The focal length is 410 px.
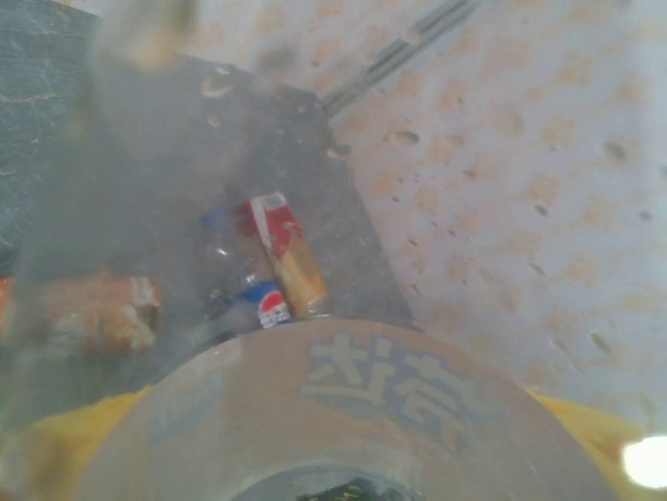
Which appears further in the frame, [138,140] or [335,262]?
[335,262]

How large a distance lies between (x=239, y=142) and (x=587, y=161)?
1.662 feet

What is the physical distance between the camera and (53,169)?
34.9 centimetres

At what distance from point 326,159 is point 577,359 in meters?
0.520

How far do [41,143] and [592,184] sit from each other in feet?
2.249

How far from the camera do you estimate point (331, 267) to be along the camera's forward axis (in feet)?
1.990

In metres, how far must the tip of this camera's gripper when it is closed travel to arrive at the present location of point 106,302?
0.243

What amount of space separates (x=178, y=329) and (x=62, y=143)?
197 millimetres

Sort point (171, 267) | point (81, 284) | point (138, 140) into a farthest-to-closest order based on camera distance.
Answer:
point (138, 140)
point (171, 267)
point (81, 284)

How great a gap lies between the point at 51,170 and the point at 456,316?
635mm

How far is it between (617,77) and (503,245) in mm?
283

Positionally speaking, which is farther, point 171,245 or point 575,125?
point 575,125

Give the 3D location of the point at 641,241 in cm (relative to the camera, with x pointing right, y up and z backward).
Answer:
(44.1, 1.4, -57.2)

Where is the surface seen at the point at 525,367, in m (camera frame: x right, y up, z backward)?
(0.328, -0.193, -0.677)

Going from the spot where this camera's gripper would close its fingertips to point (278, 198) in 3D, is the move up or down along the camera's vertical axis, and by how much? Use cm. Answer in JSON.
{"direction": "up", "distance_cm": 9.4}

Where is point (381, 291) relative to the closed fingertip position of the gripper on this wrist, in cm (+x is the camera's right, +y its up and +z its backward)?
(8.9, -3.3, -59.7)

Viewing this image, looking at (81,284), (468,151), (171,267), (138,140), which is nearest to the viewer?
(81,284)

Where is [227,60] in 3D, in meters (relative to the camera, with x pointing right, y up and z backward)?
(-0.151, 0.287, -0.612)

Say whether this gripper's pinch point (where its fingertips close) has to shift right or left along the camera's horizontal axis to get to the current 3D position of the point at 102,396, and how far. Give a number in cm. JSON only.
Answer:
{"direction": "left", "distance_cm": 17.4}

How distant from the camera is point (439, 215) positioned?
740 millimetres

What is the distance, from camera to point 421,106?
2.426 ft

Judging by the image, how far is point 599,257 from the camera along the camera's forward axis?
60.3cm

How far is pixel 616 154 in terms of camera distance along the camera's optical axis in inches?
22.85

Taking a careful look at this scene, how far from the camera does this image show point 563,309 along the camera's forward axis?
2.093 ft

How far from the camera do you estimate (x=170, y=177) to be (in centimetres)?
44.2

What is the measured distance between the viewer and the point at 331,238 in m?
0.637

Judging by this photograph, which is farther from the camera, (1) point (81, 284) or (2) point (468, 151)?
(2) point (468, 151)
